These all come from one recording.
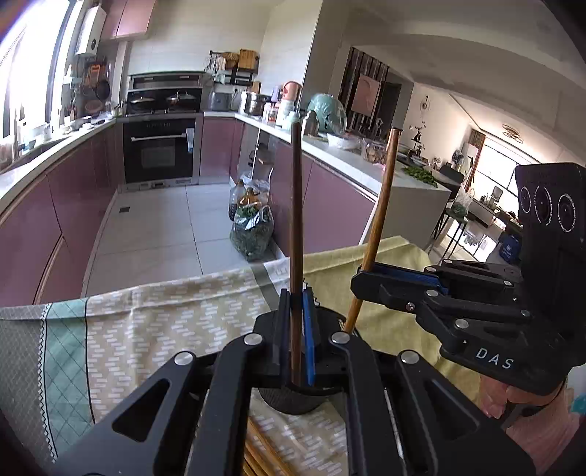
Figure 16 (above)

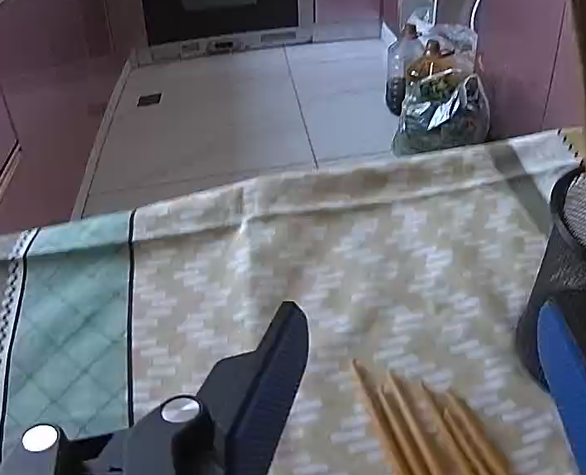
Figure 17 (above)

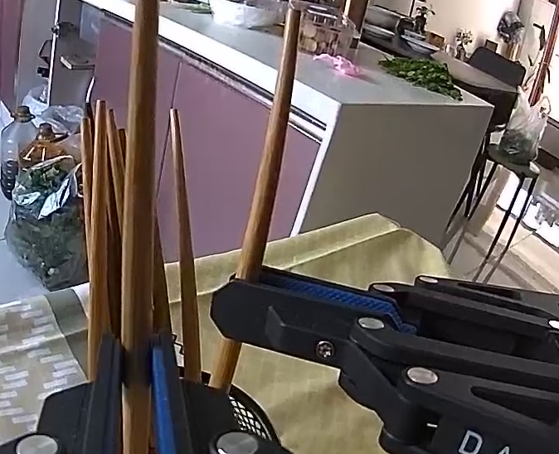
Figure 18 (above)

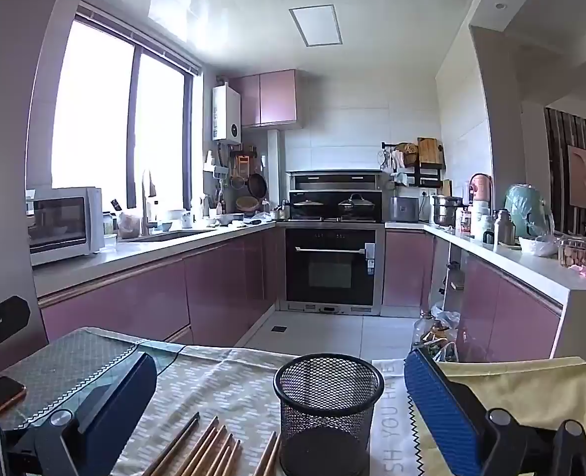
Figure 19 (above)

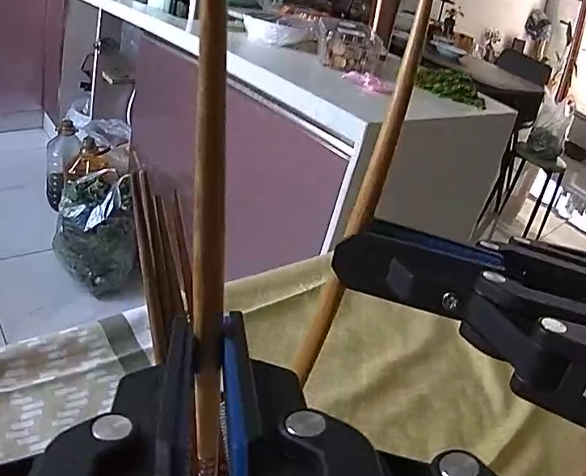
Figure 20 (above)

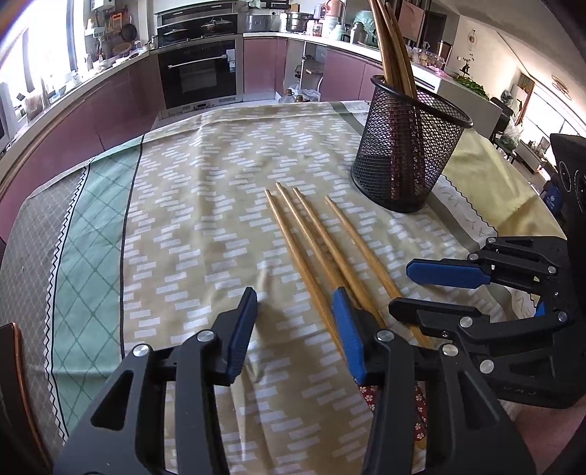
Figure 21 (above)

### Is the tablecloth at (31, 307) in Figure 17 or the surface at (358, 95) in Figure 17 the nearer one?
tablecloth at (31, 307) in Figure 17

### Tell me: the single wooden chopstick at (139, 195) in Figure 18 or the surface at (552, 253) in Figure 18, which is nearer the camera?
single wooden chopstick at (139, 195) in Figure 18

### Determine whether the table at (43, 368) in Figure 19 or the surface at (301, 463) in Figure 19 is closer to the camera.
surface at (301, 463) in Figure 19

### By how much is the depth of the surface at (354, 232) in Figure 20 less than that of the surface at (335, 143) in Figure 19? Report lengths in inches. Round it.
110

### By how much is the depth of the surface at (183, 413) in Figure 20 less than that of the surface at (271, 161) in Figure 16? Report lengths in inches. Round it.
60

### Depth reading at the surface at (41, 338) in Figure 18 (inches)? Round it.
12

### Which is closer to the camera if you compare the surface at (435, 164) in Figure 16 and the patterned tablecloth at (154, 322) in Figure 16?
patterned tablecloth at (154, 322) in Figure 16

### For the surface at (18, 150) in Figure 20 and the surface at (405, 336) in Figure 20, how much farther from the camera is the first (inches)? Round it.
61

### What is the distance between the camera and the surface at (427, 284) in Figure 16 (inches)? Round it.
4

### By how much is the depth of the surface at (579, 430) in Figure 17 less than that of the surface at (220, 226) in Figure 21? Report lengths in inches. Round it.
3

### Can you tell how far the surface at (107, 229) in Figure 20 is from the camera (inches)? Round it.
53

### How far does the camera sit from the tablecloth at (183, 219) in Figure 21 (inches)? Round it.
6

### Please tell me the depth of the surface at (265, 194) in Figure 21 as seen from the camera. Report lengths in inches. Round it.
7

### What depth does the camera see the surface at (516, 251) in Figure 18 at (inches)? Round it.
137

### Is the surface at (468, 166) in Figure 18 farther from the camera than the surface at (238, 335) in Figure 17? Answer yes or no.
yes

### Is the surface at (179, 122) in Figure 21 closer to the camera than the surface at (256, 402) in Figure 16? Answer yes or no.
no

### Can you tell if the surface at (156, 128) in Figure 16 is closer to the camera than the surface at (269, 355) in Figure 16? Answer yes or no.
no

